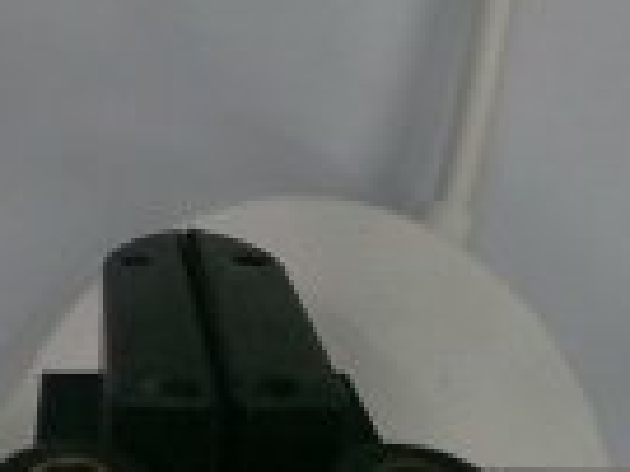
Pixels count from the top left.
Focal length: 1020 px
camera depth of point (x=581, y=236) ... 21.9 centimeters
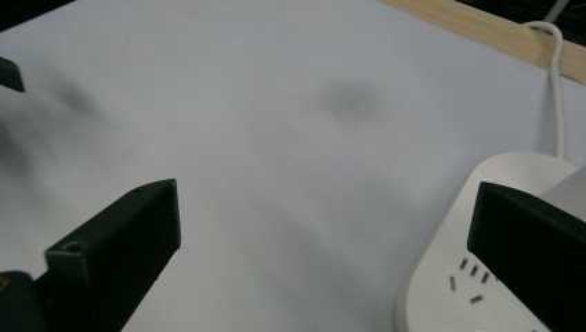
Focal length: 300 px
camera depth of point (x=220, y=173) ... 25.6 centimeters
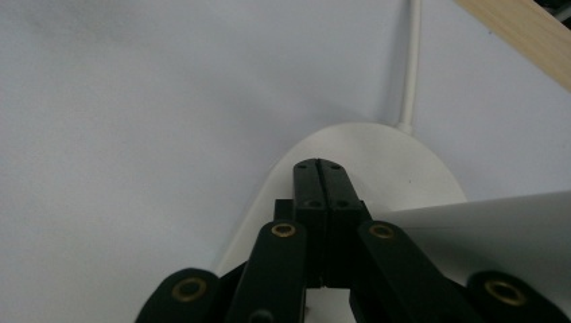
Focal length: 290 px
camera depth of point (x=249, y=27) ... 15.8 centimeters
